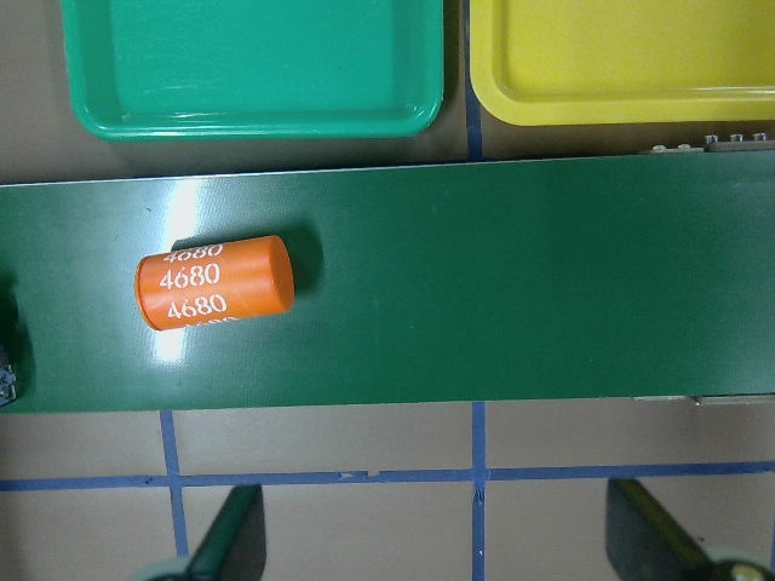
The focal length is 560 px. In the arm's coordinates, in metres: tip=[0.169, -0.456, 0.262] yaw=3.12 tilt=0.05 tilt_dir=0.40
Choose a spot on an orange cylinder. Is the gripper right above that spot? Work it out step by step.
Orange cylinder: pixel (230, 281)
Where the gripper would land: (425, 346)
Error right in the image ≈ -0.111 m
Error up in the image ≈ 0.048 m
Image right, in the arm's axes = (cos(yaw), sin(yaw)) = (cos(3.12), sin(3.12)) = (-1.000, 0.022)
Image up, in the arm's axes = (-sin(yaw), cos(yaw)) = (-0.022, -1.000)
Move = error right × image right + error up × image up = -0.111 × (-1.000, 0.022) + 0.048 × (-0.022, -1.000) = (0.110, -0.050) m
Goal = tip + move = (0.169, -0.456) + (0.110, -0.050) = (0.279, -0.506) m
Length of the move = √(0.110² + (-0.050)²) = 0.121 m
Lined up (within 0.02 m)? 0.121 ≥ 0.02, so no
